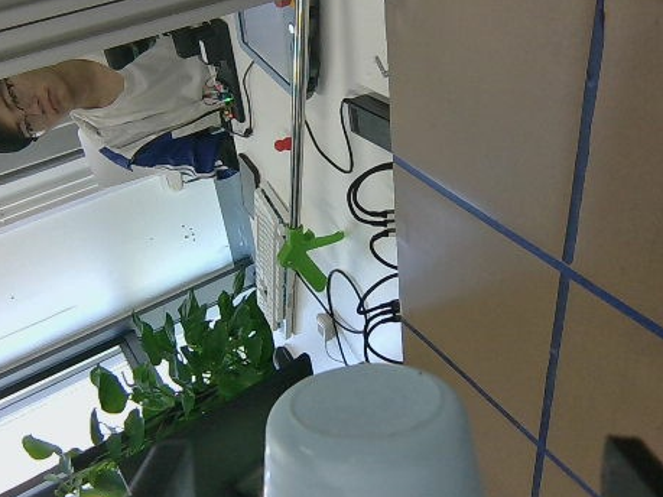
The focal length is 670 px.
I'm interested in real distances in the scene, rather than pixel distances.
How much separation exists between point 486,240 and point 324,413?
471 millimetres

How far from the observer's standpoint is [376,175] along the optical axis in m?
0.895

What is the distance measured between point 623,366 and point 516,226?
0.468ft

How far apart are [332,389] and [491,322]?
1.694ft

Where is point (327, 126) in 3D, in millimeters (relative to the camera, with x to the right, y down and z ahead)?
(-6, -182, 991)

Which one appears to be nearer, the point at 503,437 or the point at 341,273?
the point at 503,437

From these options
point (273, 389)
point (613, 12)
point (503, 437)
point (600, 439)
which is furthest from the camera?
point (273, 389)

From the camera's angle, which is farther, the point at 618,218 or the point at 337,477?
the point at 618,218

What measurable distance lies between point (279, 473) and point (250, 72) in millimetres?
1040

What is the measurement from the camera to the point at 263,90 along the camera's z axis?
1.135 meters

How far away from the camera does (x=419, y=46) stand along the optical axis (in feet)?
1.957

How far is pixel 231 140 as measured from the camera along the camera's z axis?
1739 millimetres

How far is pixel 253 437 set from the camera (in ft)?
3.537

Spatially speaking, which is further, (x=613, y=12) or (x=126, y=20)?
(x=126, y=20)

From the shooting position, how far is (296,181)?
97.6 cm

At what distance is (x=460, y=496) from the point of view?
18.1cm

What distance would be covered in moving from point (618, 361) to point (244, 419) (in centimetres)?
64.1

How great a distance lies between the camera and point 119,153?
1.628m

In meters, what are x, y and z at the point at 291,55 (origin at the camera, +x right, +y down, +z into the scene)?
(-0.056, -0.267, 0.917)

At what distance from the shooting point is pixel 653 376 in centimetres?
51.9

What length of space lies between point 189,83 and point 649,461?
1.561m

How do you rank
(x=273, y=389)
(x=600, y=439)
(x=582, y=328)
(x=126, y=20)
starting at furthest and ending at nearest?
(x=273, y=389) → (x=600, y=439) → (x=582, y=328) → (x=126, y=20)

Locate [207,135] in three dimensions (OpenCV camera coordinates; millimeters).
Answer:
(-322, -294, 1733)
